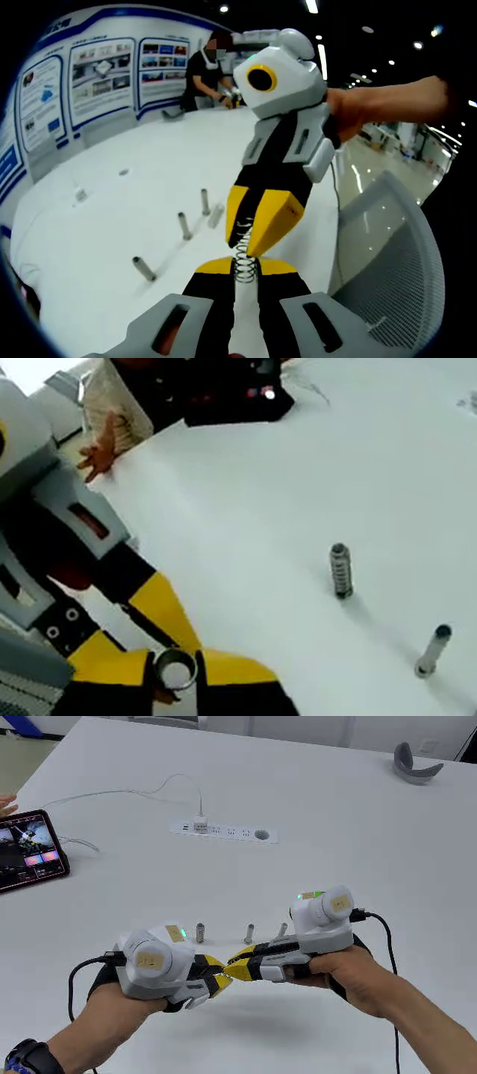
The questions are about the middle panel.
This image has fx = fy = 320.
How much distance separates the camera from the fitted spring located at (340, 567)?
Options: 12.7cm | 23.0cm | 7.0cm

23.0cm

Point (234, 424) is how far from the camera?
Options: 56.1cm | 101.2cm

56.1cm

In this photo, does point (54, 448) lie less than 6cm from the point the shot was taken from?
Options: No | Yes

No

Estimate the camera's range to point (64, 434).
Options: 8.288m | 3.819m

3.819m

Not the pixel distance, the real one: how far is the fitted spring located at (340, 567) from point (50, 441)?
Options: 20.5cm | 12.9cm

20.5cm

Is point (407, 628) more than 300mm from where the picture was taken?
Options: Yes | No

No

